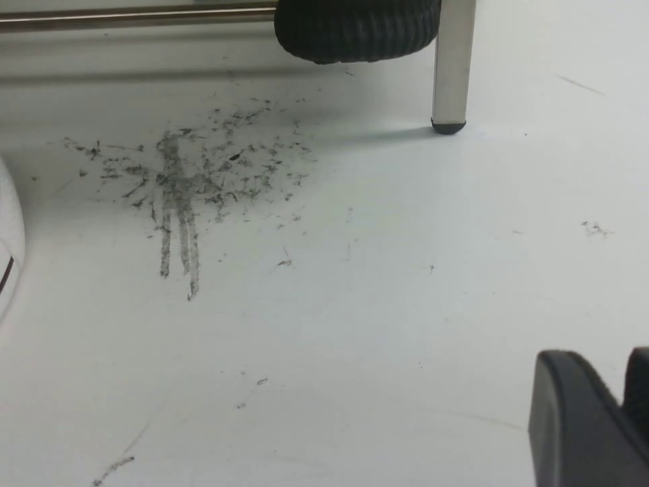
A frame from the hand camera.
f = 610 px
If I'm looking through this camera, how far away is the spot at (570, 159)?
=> 14.4 inches
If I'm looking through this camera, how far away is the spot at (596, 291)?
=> 11.5 inches
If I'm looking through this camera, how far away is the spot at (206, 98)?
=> 17.3 inches
